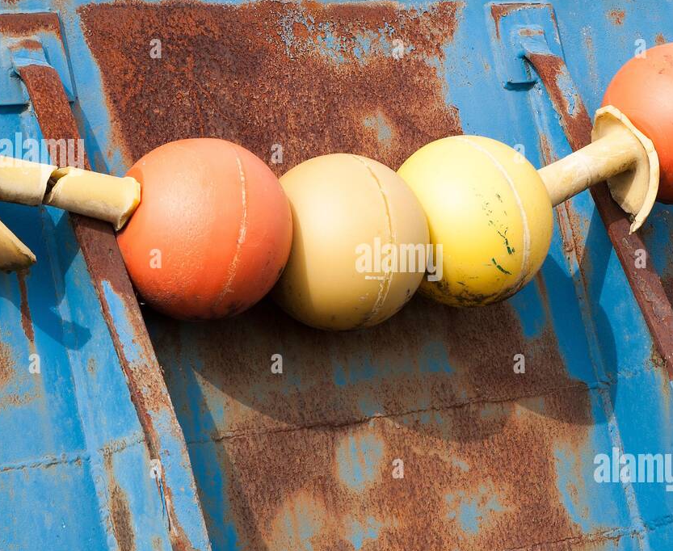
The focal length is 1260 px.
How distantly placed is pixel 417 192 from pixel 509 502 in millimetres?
980

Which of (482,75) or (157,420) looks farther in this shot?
(482,75)

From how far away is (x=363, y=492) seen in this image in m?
3.61

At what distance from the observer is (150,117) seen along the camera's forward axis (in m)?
3.71

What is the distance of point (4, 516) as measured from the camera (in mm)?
3194

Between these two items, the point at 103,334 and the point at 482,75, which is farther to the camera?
the point at 482,75

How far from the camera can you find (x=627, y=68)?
407cm

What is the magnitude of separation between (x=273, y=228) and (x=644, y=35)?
1973 mm

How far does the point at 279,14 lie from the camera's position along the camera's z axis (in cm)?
399

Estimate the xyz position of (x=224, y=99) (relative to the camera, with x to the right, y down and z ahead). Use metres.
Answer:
(-0.34, -0.53, 3.82)

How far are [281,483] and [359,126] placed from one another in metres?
1.17

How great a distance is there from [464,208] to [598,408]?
2.96 ft

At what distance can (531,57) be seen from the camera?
4.22 meters

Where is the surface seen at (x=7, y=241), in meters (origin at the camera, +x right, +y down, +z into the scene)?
(-0.81, -0.08, 3.17)

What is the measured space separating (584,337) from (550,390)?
0.77ft

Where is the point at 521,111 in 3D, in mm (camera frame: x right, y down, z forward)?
(623, -551, 4227)

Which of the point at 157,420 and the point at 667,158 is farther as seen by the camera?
the point at 667,158

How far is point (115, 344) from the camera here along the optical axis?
3177 mm

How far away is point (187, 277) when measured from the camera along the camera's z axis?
3.21m

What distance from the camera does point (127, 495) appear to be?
126 inches

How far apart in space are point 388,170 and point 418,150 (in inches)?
15.7
